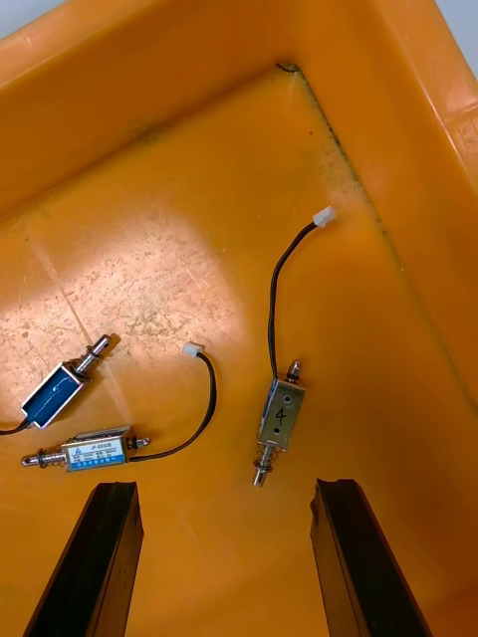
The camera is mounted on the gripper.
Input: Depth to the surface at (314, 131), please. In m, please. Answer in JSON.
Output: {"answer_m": 0.186}
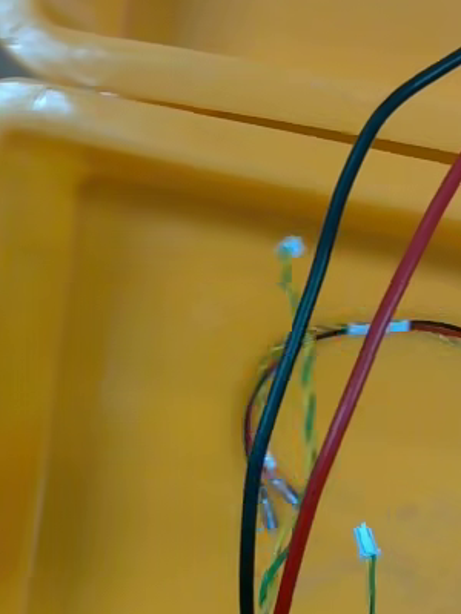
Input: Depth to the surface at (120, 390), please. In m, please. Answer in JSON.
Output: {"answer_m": 0.260}
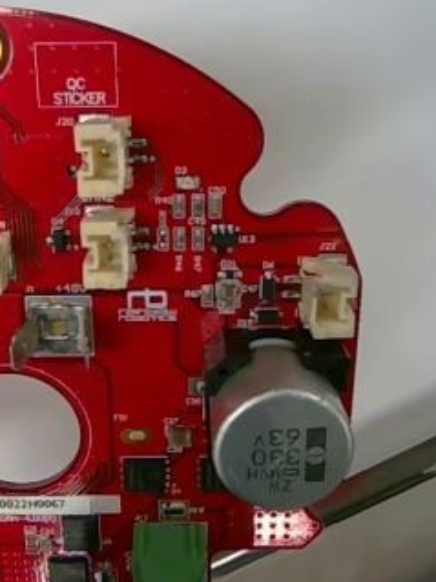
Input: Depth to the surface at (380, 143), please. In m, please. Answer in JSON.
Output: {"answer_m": 0.139}
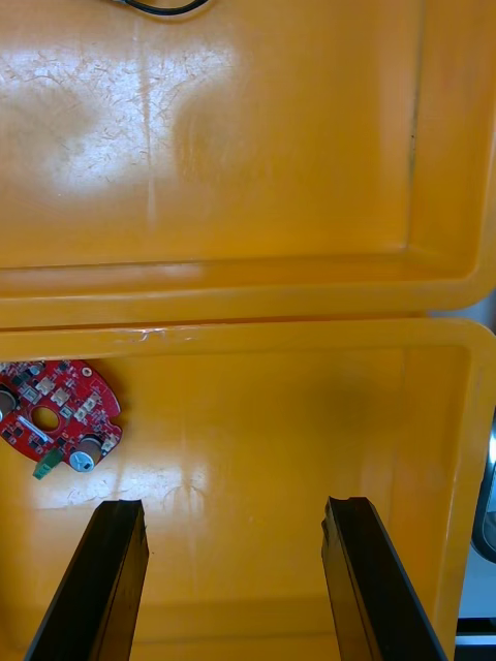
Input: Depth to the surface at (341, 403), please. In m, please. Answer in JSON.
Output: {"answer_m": 0.273}
